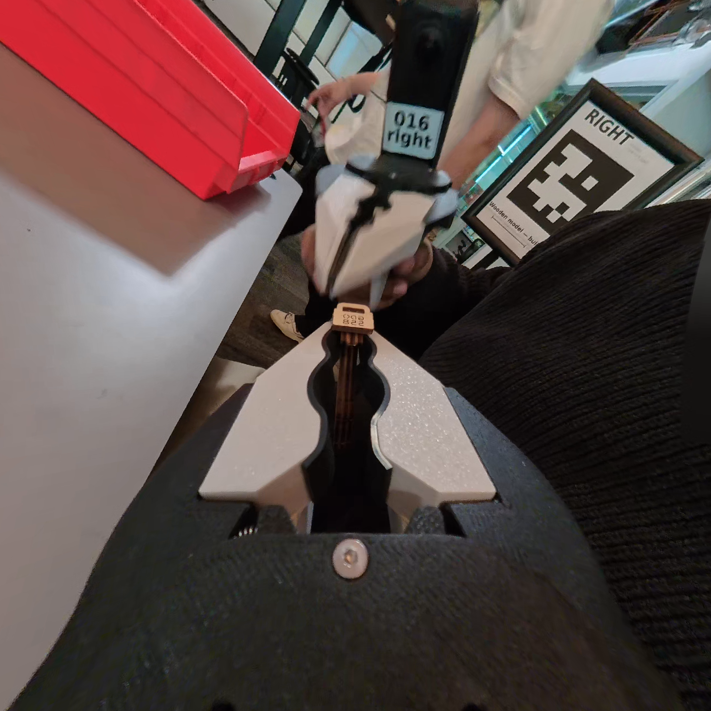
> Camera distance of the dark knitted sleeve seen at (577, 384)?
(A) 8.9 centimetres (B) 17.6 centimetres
B
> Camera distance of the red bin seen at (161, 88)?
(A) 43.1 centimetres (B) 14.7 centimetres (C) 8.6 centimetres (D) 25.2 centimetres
D
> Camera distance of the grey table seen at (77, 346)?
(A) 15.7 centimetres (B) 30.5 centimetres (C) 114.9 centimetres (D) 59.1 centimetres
A
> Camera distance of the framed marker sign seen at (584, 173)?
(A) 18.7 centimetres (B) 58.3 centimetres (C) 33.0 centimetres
B
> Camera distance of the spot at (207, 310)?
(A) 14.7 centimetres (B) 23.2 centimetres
B
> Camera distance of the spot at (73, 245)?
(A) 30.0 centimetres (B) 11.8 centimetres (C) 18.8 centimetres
C
